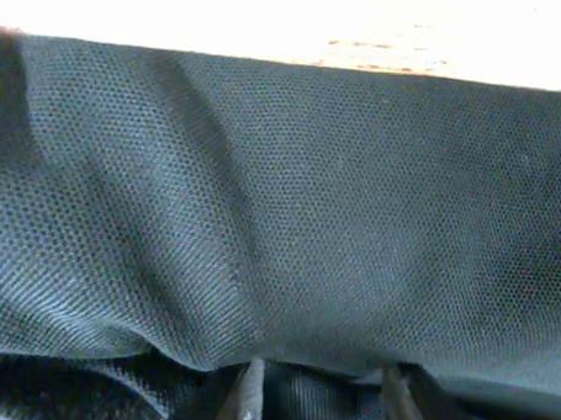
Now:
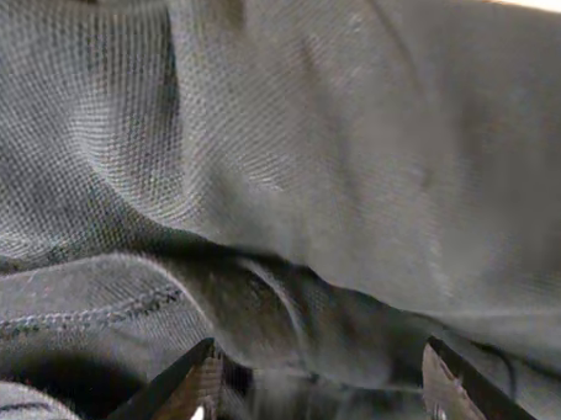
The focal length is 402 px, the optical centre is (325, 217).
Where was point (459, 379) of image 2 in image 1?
on the gripper
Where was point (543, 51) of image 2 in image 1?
[367, 116]
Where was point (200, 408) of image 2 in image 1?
on the gripper
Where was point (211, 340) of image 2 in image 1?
on the gripper
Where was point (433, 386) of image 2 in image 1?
on the gripper
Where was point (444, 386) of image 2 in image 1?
on the gripper
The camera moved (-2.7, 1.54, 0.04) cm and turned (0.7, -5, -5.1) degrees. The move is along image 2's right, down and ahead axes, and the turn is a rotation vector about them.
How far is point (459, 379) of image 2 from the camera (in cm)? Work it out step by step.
Same point in image 1: it moves with the camera, so can't triangulate
Depth by eye ≈ 7.2 cm
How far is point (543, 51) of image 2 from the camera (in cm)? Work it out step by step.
Same point in image 1: (367, 116)
Lens distortion: small
With the camera's turn undone = (367, 116) rotated by (-0.7, 5, 5.1) degrees = (411, 126)
Parallax in x = 411 − 543 = -132 px
Pixels from centre = 411 − 325 = 86 px
Depth = (focal length × move right − pixels from centre × move ahead) / parallax = (402 × (-2.7) − 86 × 0.04) / (-132) = (-1085.4 − 3.44) / (-132) = -1088.84 / (-132) = 8.2 cm
